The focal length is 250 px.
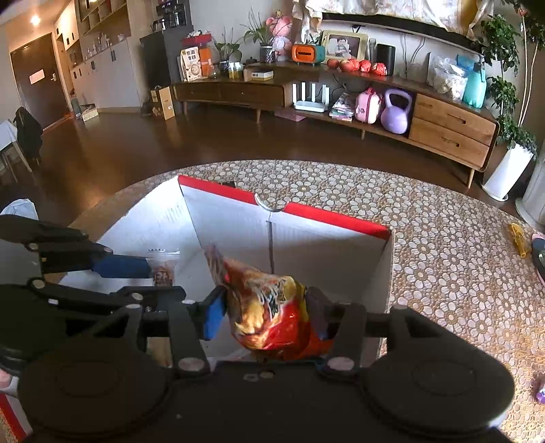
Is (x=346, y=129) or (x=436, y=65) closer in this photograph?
(x=436, y=65)

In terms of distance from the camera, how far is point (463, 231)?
29.8 cm

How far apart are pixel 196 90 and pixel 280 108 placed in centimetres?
78.7

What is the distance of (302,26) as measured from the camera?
3.969ft

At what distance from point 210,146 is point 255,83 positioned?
53.1 centimetres

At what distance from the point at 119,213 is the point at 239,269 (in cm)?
34.0

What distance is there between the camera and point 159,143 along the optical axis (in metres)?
1.718

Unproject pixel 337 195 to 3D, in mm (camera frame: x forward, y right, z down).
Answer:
(365, 103, -54)

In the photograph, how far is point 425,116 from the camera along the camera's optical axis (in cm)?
104.7

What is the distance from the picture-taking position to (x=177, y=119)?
6.638 ft

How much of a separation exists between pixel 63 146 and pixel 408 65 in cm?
355.1

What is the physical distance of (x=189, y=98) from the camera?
1.904 metres

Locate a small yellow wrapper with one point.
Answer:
[519,238]

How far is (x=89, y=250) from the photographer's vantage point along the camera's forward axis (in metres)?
0.142

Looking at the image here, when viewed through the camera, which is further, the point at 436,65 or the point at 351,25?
the point at 351,25

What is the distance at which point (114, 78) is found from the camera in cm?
226.2

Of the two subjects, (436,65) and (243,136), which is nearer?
(436,65)

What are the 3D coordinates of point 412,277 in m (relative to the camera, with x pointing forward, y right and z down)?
(0.255, 0.166, 0.052)
